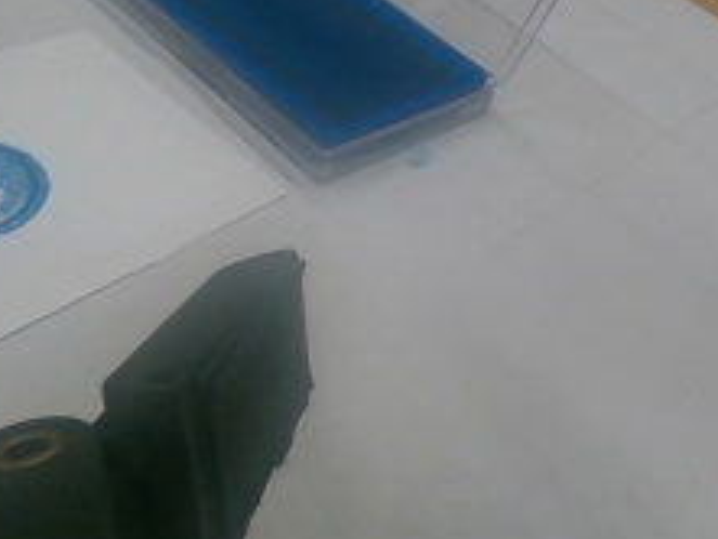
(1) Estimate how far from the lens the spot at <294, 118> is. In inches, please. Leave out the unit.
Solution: 9.2
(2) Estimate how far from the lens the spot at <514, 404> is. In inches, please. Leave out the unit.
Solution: 7.4
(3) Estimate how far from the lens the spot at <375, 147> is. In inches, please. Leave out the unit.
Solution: 9.6
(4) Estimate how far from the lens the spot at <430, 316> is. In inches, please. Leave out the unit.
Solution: 8.1
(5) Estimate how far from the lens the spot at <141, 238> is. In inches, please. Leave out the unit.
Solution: 8.2
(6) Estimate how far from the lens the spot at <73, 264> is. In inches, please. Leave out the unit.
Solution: 7.8
